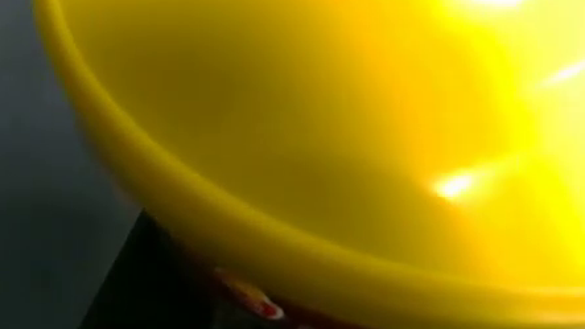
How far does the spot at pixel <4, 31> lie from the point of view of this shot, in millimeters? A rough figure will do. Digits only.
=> 266
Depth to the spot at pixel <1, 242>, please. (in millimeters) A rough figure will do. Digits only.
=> 209
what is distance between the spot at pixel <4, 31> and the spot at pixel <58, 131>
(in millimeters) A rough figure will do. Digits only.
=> 91
